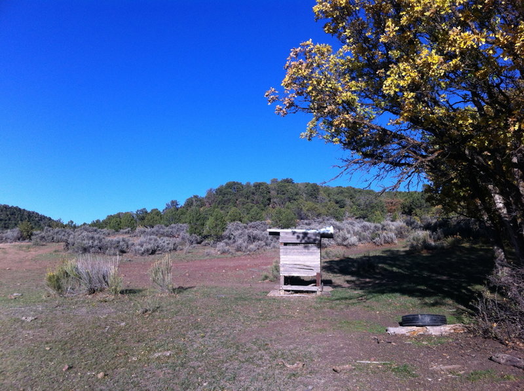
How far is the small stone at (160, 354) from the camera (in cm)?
563.3
